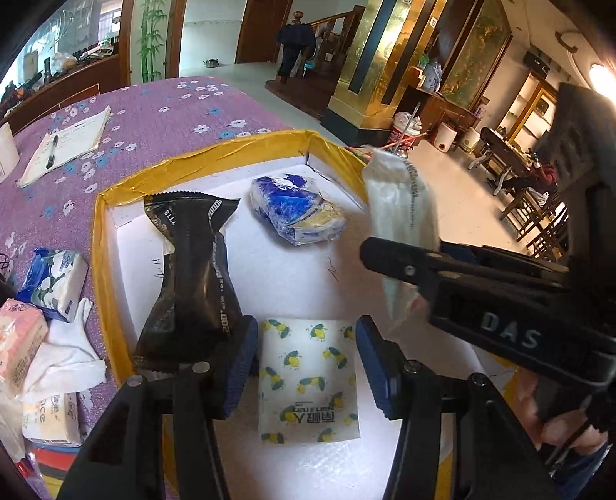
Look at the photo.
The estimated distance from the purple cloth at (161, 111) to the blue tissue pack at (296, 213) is 37.2 cm.
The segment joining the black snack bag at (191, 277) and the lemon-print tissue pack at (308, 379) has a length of 8.4 cm.
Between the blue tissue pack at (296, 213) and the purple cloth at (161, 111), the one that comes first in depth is the blue tissue pack.
